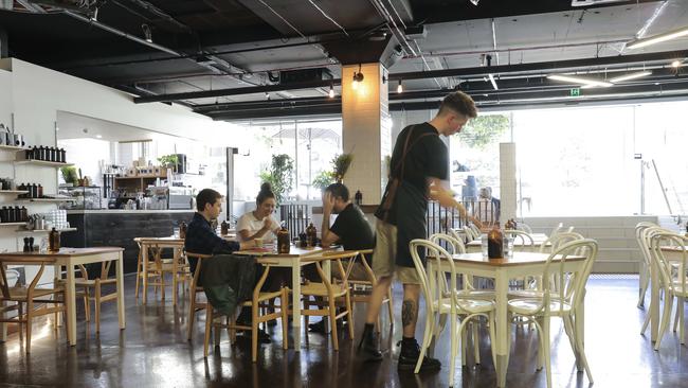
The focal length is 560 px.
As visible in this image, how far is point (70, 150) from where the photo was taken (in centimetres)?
1330

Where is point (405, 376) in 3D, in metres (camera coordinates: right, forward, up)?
(0.41, 3.72, -1.22)

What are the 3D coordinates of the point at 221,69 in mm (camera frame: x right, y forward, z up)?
(-2399, 10898, 2440)

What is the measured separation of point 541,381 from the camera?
11.8ft

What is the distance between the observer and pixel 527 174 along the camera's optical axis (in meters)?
15.2

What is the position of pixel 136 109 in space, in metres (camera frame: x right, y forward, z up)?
(-4.58, 12.23, 1.85)

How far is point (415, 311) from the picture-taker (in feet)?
12.6

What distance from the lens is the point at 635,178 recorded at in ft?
47.6

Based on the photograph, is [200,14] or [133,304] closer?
[133,304]

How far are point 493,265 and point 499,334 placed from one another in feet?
1.36

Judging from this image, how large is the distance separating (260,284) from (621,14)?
7.60m

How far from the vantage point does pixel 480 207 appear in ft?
33.6

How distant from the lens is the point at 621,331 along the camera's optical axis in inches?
200

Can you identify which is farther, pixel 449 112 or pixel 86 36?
pixel 86 36

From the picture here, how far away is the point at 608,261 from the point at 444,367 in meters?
7.62

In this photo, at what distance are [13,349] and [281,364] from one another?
7.99 feet

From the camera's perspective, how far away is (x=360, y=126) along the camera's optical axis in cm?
924

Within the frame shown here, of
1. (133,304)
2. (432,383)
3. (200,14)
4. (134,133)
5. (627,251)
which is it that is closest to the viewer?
(432,383)

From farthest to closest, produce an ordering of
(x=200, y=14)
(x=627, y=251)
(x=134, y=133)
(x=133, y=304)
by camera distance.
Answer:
(x=134, y=133)
(x=627, y=251)
(x=200, y=14)
(x=133, y=304)

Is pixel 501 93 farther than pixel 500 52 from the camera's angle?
Yes

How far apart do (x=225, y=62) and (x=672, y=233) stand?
868 centimetres

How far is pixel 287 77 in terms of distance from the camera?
11906 mm

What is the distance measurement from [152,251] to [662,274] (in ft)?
19.3
